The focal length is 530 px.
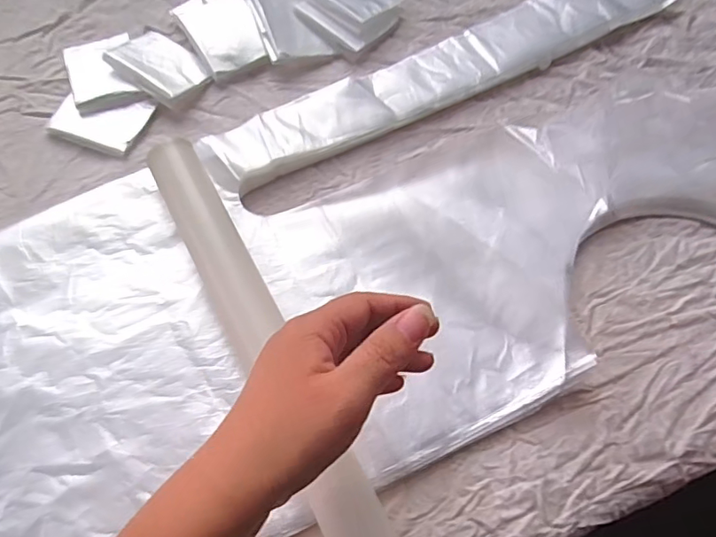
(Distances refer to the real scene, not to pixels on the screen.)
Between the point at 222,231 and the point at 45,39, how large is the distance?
31.2cm

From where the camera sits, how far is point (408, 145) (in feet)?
1.567

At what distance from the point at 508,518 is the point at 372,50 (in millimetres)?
413

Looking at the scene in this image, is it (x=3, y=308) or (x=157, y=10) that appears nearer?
(x=3, y=308)

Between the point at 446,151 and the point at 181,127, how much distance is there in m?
0.231

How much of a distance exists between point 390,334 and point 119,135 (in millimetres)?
354

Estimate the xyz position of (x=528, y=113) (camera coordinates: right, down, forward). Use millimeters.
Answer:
(140, -128, 490)

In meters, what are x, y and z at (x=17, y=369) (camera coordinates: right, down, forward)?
(-0.244, 0.071, 0.349)

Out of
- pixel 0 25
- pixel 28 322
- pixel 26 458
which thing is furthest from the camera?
pixel 0 25

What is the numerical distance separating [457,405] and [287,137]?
0.250m

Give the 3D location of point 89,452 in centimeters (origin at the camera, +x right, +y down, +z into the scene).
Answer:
(-17.9, 12.3, 32.6)

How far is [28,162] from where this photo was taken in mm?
444

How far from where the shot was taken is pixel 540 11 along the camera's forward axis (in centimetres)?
53.5

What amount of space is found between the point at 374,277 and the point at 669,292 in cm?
22.0

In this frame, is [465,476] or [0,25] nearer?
[465,476]

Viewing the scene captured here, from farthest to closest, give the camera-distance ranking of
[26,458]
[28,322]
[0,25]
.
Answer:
[0,25], [28,322], [26,458]

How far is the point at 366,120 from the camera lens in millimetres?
466

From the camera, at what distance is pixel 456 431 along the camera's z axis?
1.173 ft

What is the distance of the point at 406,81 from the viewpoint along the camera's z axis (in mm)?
491

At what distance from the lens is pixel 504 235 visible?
0.418 meters

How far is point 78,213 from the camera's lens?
1.352ft

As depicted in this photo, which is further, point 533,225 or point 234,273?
point 533,225

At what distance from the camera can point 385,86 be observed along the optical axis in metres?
0.485
